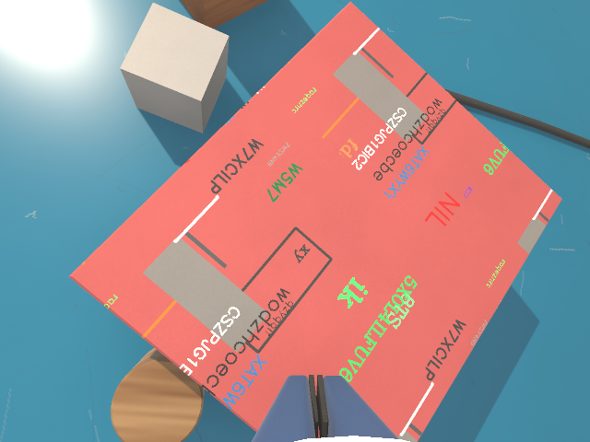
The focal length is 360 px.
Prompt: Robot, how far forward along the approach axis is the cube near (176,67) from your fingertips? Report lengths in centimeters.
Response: 7.9 cm

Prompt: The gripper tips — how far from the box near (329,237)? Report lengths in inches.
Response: 2.0 in

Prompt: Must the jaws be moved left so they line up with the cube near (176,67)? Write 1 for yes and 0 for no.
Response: 1

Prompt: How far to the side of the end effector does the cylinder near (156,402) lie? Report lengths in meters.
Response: left by 0.058 m

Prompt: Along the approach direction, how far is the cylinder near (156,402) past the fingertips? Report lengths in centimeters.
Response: 1.6 cm

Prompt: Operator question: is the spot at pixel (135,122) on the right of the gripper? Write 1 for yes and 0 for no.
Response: 0

